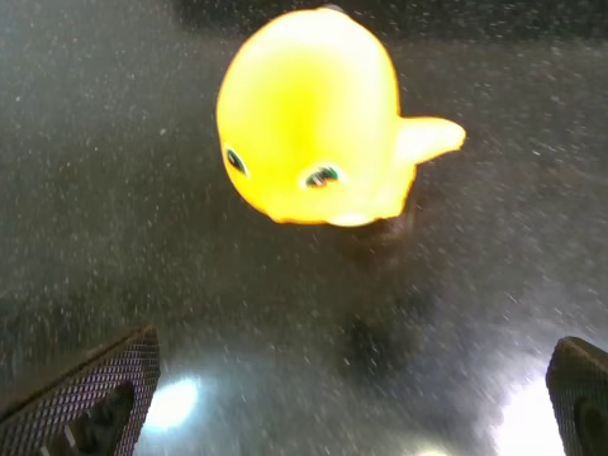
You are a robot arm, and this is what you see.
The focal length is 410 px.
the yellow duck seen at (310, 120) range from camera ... 12.2 cm
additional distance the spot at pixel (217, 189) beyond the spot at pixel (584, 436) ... 19.8 cm
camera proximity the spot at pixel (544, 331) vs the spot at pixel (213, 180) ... the spot at pixel (544, 331)
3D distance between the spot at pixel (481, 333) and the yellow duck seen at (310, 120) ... 15.6 cm
